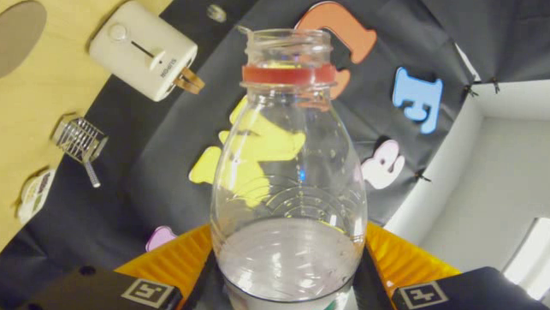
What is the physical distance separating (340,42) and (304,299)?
971 mm

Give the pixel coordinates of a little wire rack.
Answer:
(79, 140)

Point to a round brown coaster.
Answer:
[11, 38]

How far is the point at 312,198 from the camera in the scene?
85 millimetres

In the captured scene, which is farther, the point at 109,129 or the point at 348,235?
the point at 109,129

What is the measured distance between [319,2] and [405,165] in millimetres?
972

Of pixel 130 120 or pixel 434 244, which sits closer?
pixel 130 120

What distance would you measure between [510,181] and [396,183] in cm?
108.5

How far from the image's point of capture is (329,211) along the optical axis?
0.087m

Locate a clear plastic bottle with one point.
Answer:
(288,195)

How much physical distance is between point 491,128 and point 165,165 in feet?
7.596

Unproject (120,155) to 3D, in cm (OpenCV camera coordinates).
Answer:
(-45.3, 1.8, 73.8)

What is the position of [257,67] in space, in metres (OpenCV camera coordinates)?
(-0.006, -0.030, 0.081)

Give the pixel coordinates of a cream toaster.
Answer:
(144, 50)

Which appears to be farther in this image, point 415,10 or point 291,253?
point 415,10

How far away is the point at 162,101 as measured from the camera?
0.727 m

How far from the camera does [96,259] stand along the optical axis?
84.4 cm

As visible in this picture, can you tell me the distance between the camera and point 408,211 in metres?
1.618

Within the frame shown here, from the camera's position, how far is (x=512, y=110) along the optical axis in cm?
160.5

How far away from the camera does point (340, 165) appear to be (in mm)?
89

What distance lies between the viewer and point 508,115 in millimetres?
1683
